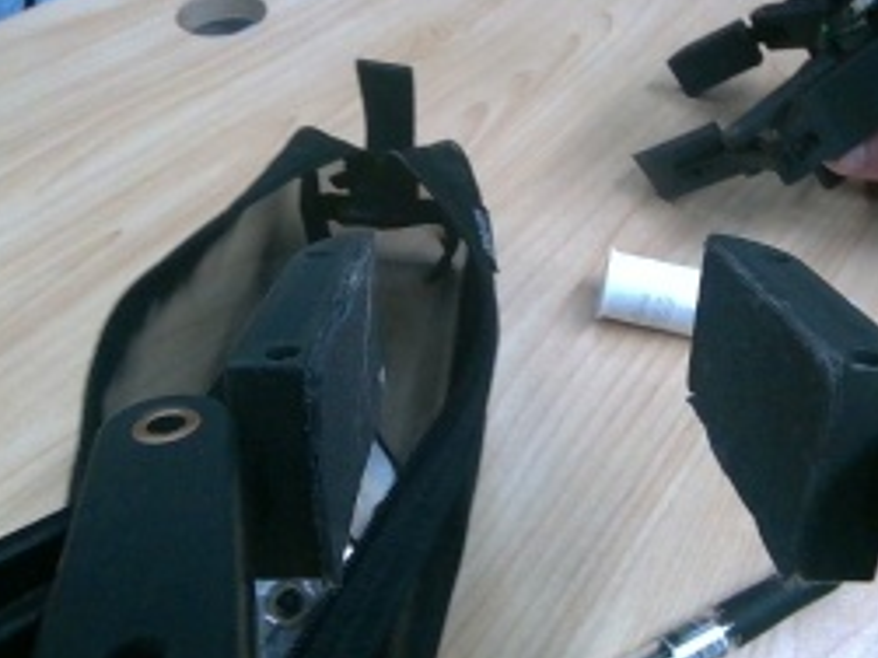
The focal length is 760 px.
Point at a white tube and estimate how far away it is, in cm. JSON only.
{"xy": [648, 285], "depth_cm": 26.7}
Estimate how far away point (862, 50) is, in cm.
26.3
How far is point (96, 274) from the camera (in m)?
0.292
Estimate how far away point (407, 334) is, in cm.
27.6
